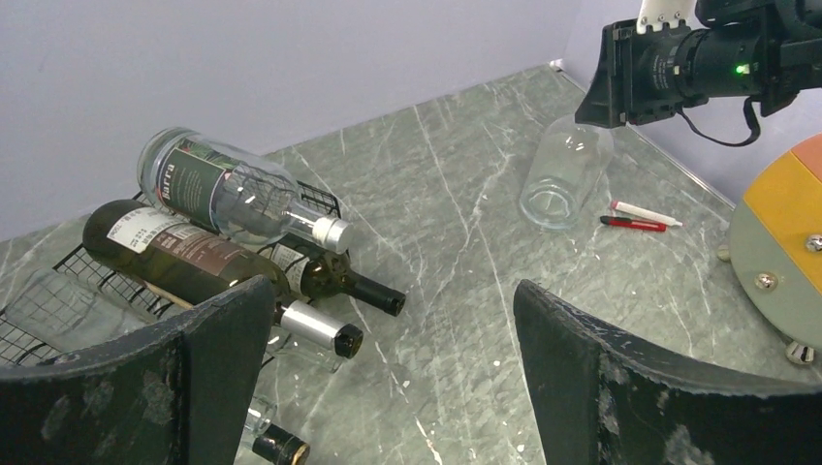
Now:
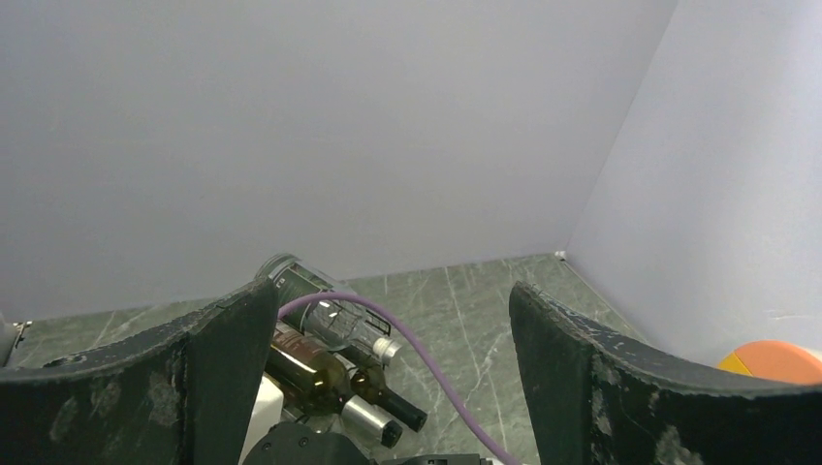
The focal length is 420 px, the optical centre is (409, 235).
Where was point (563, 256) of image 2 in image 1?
[560, 65]
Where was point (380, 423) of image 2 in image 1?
[331, 331]
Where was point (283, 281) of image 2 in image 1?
[173, 168]
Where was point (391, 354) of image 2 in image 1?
[335, 237]
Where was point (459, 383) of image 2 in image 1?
[445, 244]
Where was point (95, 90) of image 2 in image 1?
out of view
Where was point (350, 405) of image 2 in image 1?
[289, 315]
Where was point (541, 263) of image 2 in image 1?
[533, 79]
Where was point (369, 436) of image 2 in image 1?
[321, 348]
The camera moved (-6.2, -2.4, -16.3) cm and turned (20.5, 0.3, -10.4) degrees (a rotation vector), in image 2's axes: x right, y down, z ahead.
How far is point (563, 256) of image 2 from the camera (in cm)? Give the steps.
In image 1: (560, 65)
Lens distortion: small
Without the rotation = (560, 65) rotated by (-20.5, -0.3, 10.4) degrees = (561, 250)
Shift in y = 250 - 256 = -6 px, too small to triangulate
Depth by eye ~ 113.7 cm
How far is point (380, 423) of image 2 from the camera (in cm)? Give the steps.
In image 1: (331, 331)
Lens distortion: small
Without the rotation = (331, 331) rotated by (-20.5, -0.3, 10.4) degrees = (282, 491)
Shift in x = 282 - 380 = -98 px
Pixels from centre = 282 - 409 = -127 px
Depth = (focal length * move right - pixels from centre * move ahead) / shift = (420 * (-6.2) - (-127) * (-16.3)) / (-98) = (-2604 - 2070.1) / (-98) = -4674.1 / (-98) = 47.7 cm
